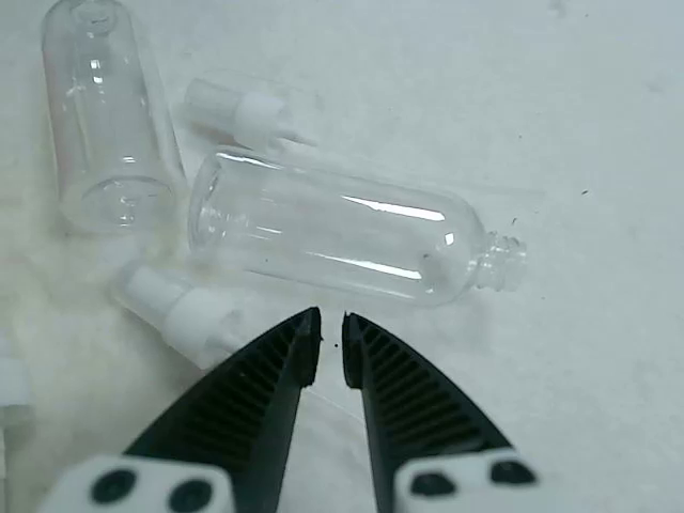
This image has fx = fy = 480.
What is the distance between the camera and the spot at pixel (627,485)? 17.0 centimetres.
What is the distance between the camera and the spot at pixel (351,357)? 12.9 centimetres.
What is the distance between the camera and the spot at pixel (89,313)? 17.7 centimetres.
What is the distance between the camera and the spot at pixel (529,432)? 17.5 centimetres.
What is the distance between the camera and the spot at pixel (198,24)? 24.4 centimetres.
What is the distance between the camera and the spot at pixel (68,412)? 16.4 centimetres.
